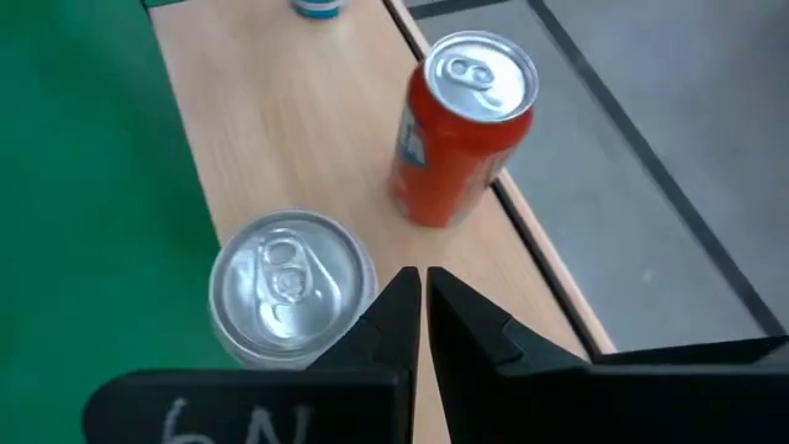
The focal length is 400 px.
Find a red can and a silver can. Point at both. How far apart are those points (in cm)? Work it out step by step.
Red can: at (459, 137), depth ≈ 18.7 cm
Silver can: at (290, 290), depth ≈ 14.1 cm
Difference in the image plane ≈ 9.2 cm
Depth difference = 18.7 - 14.1 = 4.6 cm
Straight-line distance = √(difference in the image plane² + depth difference²) = √(9.2² + 4.6²) = 10.3 cm
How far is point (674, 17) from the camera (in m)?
1.75
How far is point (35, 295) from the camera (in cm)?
28.5
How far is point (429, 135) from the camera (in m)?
0.19
